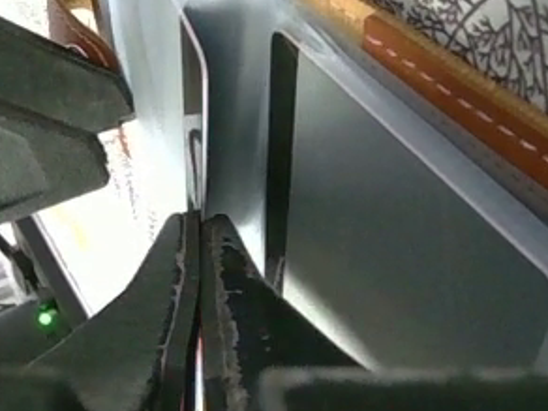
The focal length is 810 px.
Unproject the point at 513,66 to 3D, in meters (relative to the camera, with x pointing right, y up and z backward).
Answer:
(0.026, 0.015, -0.090)

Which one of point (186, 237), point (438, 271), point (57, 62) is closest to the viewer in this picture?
point (438, 271)

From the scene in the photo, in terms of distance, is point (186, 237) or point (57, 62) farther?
point (57, 62)

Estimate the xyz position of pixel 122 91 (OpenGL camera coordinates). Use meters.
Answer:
(-0.036, 0.027, -0.187)

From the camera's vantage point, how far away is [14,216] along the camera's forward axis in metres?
0.166

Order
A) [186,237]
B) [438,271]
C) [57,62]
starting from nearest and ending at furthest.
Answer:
1. [438,271]
2. [186,237]
3. [57,62]

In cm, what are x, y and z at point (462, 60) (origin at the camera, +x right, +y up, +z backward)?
(2.2, 1.7, -9.6)

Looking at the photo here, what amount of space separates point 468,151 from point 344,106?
2.0 centimetres

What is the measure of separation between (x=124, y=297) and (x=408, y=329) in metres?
0.040

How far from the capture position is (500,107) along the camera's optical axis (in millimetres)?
91

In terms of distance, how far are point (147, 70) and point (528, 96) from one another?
0.313ft

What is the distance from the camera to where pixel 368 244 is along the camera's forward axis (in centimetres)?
11.8

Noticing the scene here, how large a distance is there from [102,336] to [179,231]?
0.044 meters

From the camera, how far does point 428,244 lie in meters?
0.104

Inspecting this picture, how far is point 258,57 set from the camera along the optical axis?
0.123m

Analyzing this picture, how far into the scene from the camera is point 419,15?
0.100m

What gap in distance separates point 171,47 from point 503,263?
0.242 feet

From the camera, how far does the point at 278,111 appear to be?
5.02 inches

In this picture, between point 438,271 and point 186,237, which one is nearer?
point 438,271

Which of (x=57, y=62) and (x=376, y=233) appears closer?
(x=376, y=233)

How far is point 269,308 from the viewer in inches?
3.83

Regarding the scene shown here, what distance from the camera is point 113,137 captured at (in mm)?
251

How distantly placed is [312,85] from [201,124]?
0.096 feet
